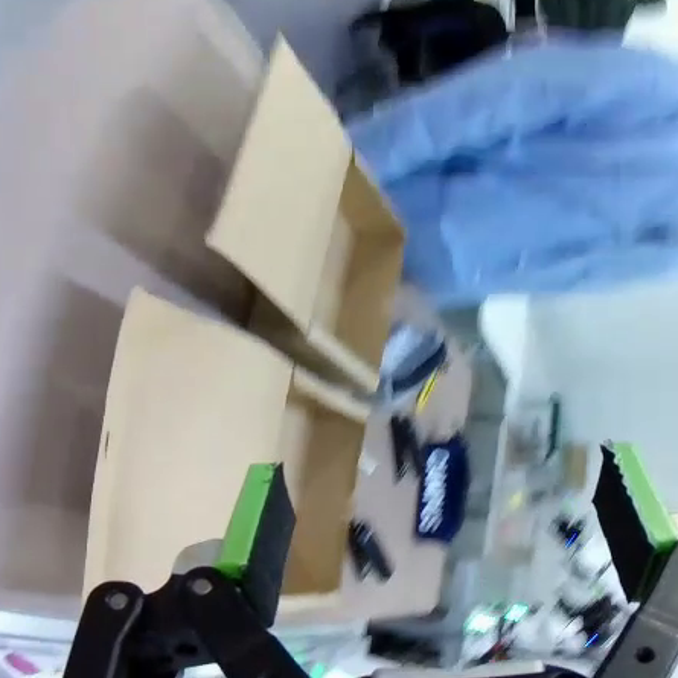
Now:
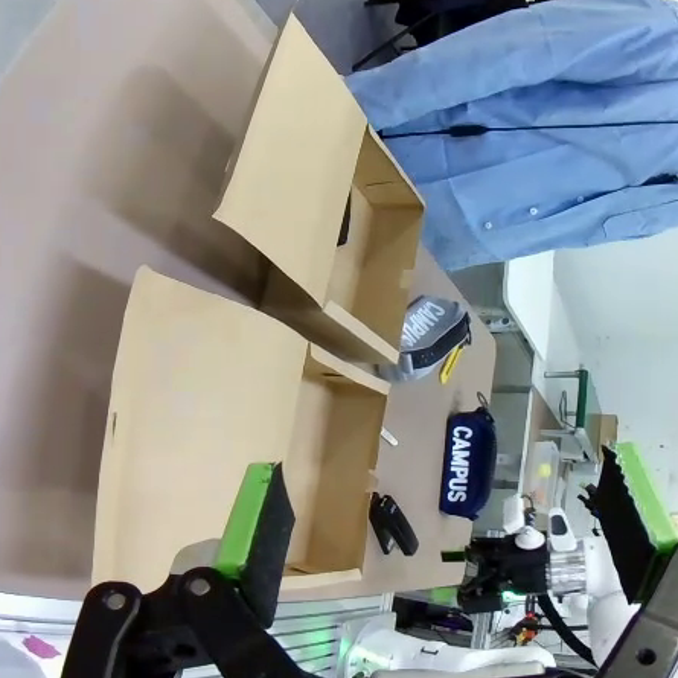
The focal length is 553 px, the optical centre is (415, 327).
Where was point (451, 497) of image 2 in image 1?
[424, 527]
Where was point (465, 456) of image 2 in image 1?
[439, 484]
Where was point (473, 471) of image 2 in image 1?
[447, 499]
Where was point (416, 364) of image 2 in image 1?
[394, 391]
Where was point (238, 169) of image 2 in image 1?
[231, 196]
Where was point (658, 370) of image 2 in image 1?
[630, 399]
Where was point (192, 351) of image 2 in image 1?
[183, 372]
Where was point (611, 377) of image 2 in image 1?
[583, 405]
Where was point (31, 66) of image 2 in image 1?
[31, 84]
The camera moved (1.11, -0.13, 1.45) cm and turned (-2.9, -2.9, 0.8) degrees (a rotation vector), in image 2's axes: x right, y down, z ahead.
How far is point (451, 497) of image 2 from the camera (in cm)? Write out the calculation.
Same point in image 1: (424, 527)
Lens distortion: too large to triangulate
Estimated depth ≈ 106.4 cm
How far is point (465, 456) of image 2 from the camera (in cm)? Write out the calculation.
Same point in image 1: (439, 484)
Lens distortion: small
Corrected for the turn = (439, 484) rotated by (2.9, 2.9, -0.8) degrees = (469, 454)
Shift in x = 469 − 465 = 4 px, too small to triangulate
Estimated depth ≈ 108.0 cm
